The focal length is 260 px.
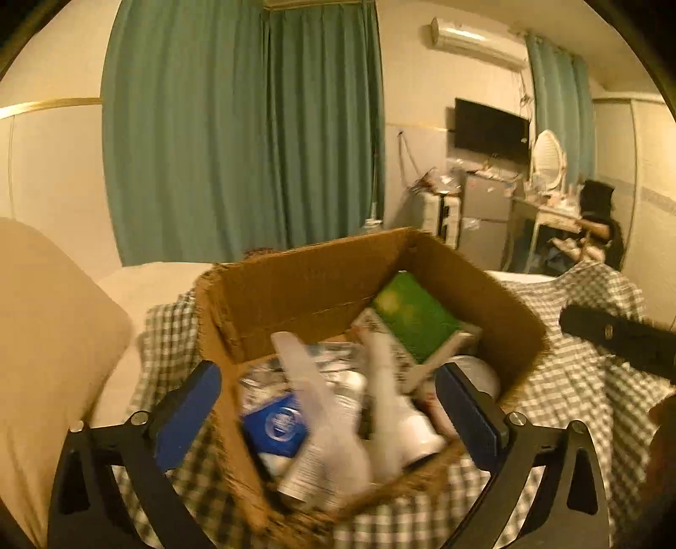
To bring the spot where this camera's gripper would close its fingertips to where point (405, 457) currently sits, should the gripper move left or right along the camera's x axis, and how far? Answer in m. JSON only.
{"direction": "right", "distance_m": 0.063}

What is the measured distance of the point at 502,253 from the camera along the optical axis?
5.403 feet

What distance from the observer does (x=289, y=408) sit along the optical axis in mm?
168

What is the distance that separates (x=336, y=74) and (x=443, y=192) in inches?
51.52

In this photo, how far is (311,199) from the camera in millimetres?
2096

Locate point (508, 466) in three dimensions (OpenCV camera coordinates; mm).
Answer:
(47, 46, 43)

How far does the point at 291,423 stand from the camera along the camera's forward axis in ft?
0.53

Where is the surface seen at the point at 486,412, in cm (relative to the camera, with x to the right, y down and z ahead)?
(5.1, 4.0, 6.6)

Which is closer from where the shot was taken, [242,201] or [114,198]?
[114,198]

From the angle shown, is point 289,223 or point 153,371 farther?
point 289,223

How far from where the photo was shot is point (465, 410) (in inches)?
2.97

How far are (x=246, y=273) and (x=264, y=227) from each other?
1.88 m

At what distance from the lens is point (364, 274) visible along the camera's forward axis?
1.070ft

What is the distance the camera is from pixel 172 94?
28.15 inches

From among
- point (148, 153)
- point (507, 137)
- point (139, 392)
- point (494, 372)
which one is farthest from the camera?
point (507, 137)

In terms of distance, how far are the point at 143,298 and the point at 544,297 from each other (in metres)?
0.91

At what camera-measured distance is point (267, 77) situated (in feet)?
5.14

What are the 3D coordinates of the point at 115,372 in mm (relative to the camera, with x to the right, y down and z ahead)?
(-358, 141, 311)

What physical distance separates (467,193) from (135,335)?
1.85m

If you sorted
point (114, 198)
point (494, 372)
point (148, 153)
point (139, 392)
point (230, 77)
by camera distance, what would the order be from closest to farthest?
1. point (494, 372)
2. point (139, 392)
3. point (114, 198)
4. point (148, 153)
5. point (230, 77)

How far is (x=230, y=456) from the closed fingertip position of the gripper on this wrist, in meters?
0.07

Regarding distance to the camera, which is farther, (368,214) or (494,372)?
(368,214)

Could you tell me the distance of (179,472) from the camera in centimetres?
15.5

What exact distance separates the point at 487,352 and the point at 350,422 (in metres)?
0.19

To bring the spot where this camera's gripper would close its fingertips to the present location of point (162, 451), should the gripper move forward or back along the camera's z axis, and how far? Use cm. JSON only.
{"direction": "back", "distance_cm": 7.8}

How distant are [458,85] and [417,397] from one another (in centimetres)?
230.8

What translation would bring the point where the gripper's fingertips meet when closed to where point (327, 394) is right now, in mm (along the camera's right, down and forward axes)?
(-1, 43, 51)
